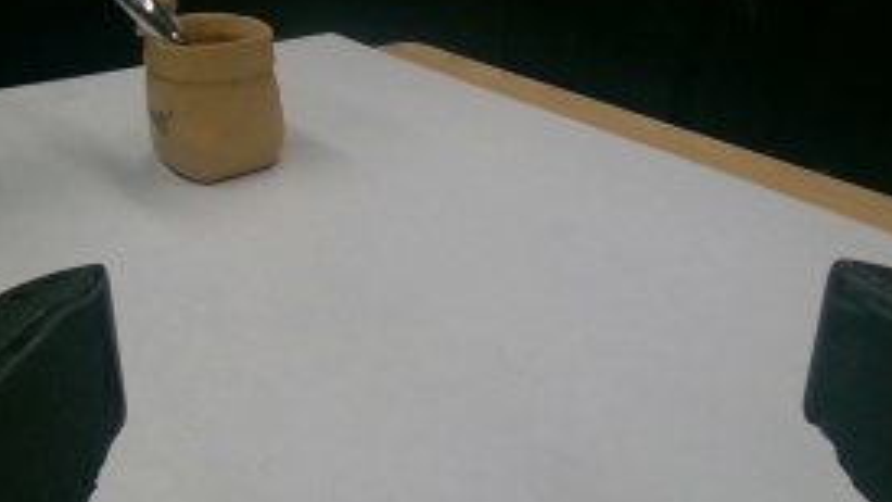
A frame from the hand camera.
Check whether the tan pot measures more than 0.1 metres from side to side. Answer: No.
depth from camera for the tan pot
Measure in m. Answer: It's roughly 0.381 metres from the lens.
